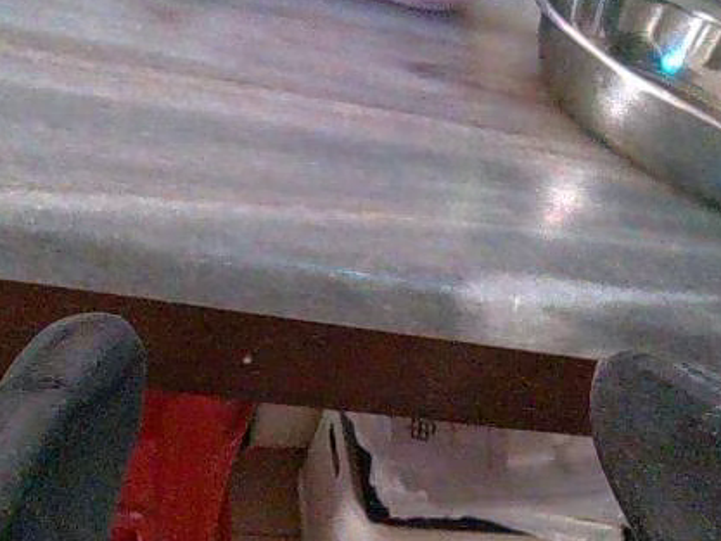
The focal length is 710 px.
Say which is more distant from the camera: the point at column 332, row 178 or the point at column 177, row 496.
point at column 177, row 496
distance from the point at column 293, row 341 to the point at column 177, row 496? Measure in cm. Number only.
31
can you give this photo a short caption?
a gripper's view of the edge of a grey, stone-like counter.
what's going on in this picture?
two dark gripper fingers are in front of a streaky grey countertop with a round shiny metal dish on it, and some red and whitish things sit underneath.
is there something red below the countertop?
yes, on the left side
